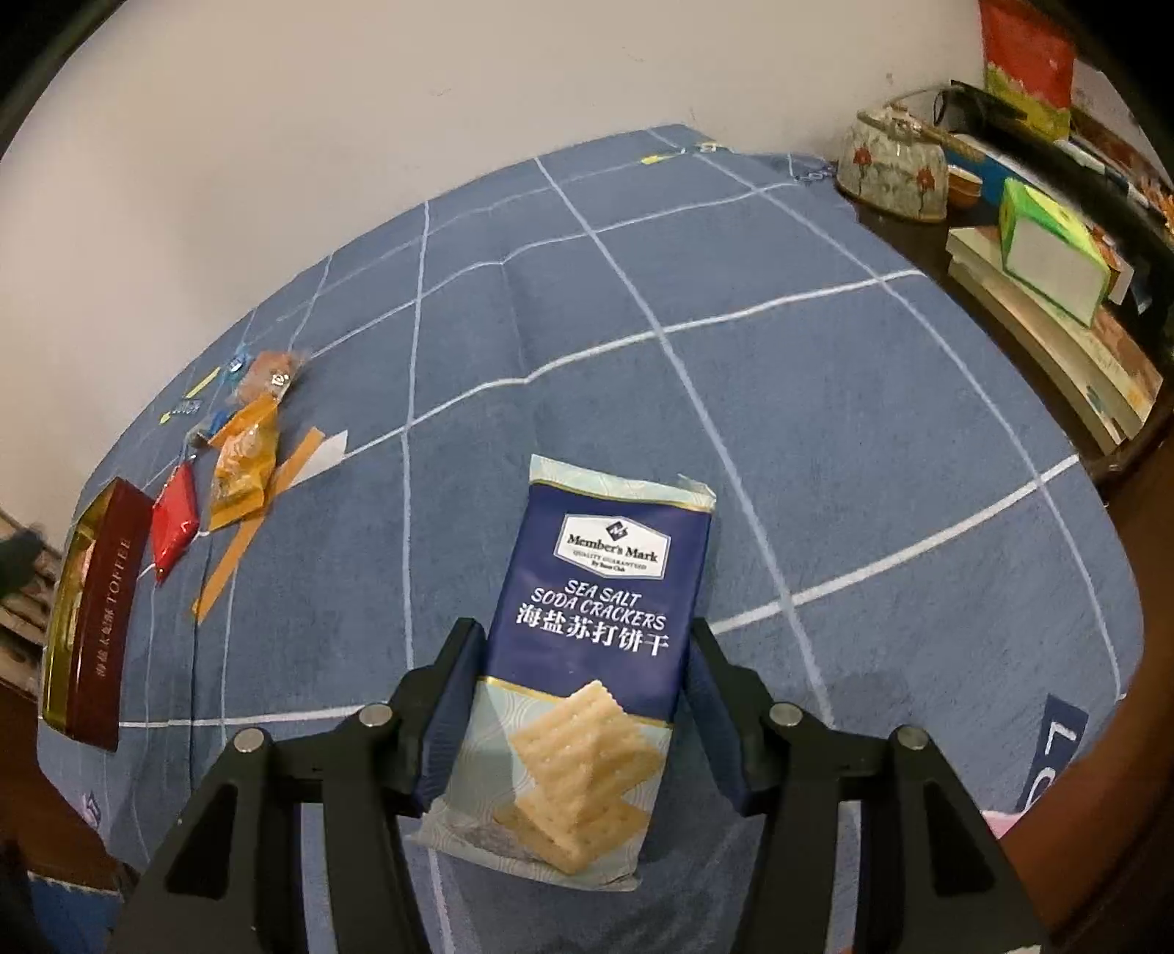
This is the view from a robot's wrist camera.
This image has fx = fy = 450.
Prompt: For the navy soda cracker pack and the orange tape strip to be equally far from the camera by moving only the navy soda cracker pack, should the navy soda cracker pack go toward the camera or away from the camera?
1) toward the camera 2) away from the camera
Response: 2) away from the camera

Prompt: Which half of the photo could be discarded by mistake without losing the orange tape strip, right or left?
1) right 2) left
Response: 1) right

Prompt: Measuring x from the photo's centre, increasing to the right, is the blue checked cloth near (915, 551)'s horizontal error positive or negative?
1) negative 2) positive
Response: 2) positive

